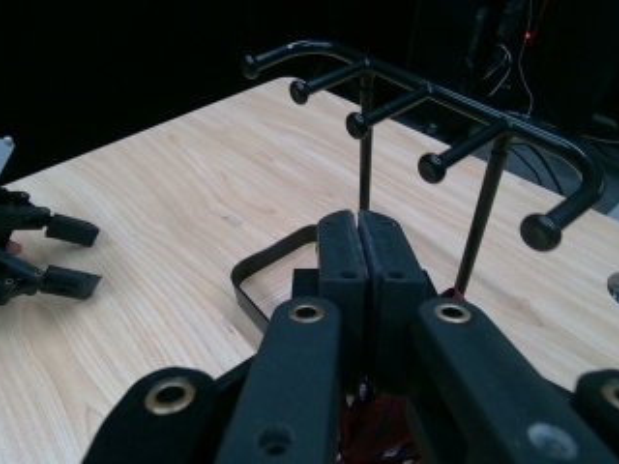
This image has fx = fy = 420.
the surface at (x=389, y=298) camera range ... 8.1 centimetres
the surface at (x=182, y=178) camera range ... 48.0 centimetres
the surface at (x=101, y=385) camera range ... 30.1 centimetres
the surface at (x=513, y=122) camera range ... 17.9 centimetres
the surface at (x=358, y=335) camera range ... 8.3 centimetres
